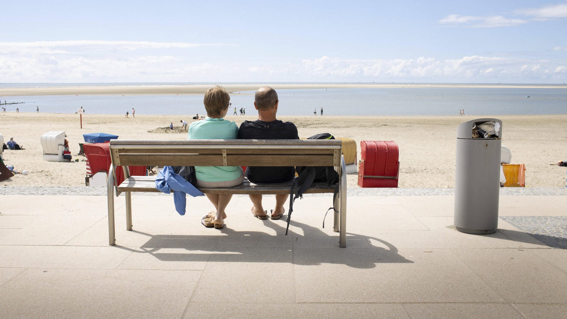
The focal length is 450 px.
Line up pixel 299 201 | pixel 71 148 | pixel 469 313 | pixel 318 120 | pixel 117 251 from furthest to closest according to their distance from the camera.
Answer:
1. pixel 318 120
2. pixel 71 148
3. pixel 299 201
4. pixel 117 251
5. pixel 469 313

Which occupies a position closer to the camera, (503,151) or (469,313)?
(469,313)

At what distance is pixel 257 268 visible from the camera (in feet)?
11.4

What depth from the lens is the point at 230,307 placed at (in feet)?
9.28

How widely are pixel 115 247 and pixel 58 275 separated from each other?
679 millimetres

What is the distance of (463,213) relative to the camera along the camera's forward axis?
430cm

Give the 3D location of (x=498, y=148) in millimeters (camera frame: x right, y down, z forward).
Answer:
(1981, -105, 4129)

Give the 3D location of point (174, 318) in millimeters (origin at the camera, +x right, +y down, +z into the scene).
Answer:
(-655, 960, 2703)

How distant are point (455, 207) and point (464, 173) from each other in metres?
0.37

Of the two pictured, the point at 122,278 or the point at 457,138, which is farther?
the point at 457,138

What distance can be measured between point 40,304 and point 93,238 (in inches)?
53.4

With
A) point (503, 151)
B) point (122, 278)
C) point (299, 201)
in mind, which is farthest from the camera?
point (503, 151)

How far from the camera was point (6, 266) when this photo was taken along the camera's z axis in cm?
349

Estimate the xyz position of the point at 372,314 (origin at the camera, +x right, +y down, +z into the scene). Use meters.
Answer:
(0.55, 0.95, 2.74)

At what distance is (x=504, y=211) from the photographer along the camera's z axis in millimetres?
5113

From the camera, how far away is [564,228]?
4496 millimetres

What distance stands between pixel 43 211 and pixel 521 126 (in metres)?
34.5

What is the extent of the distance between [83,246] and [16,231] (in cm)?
90

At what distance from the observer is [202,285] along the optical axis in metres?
3.16

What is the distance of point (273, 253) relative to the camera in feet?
12.5

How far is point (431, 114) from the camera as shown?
166ft

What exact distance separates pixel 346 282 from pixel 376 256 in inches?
24.1

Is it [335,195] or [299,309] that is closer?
[299,309]
